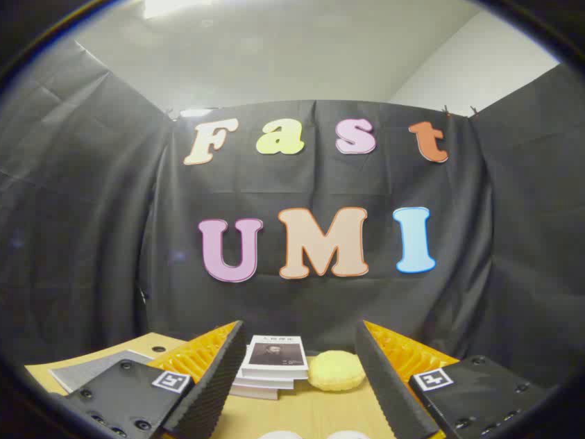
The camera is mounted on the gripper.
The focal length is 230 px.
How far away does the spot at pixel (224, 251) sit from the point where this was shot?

roughly 40.0 in

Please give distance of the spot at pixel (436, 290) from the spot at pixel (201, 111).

roughly 73.3 in

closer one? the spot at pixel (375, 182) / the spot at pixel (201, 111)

the spot at pixel (375, 182)

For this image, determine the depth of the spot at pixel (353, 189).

roughly 39.6 in

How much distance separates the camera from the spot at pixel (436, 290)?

roughly 31.3 in

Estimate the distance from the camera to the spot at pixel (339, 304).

roughly 34.3 in

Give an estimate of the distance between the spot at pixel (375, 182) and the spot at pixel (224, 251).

roughly 31.1 in

